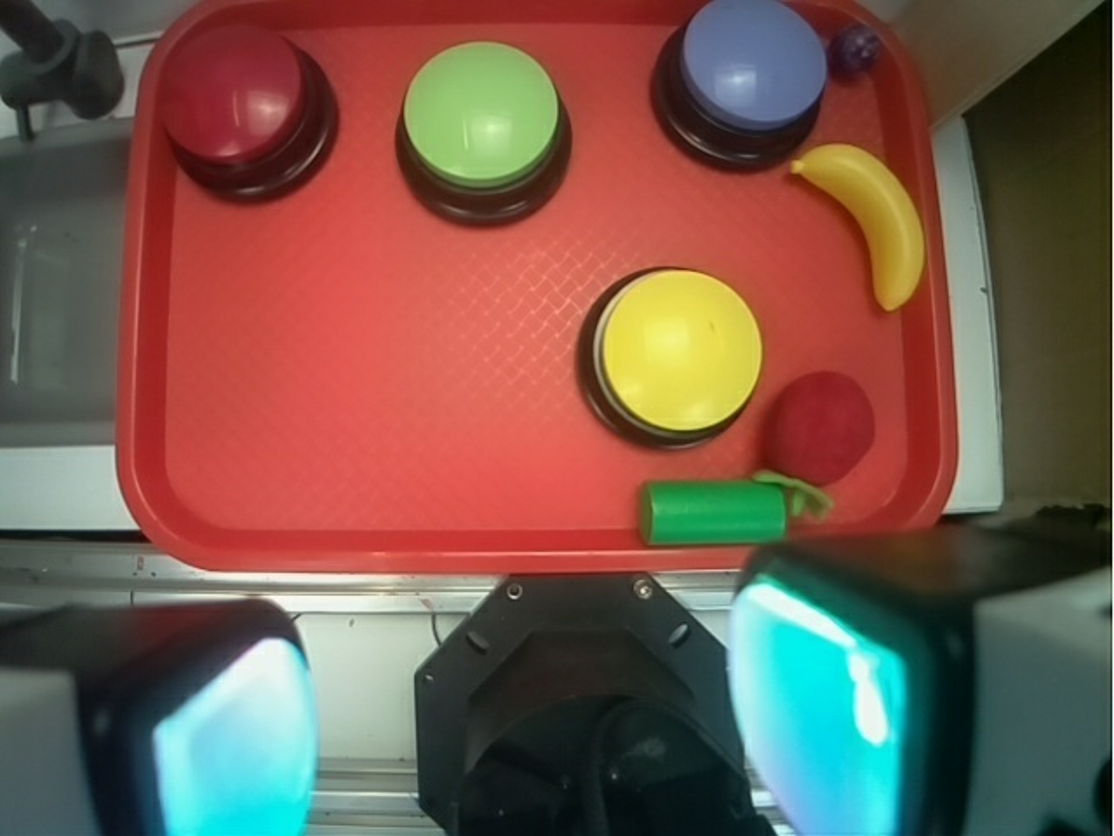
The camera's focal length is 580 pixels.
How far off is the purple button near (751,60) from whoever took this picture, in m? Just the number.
0.254
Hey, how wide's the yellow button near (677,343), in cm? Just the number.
7.2
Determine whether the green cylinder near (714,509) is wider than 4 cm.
no
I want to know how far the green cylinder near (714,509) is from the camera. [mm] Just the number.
253
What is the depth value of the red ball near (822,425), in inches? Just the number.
10.0
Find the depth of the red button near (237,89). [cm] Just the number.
25.5
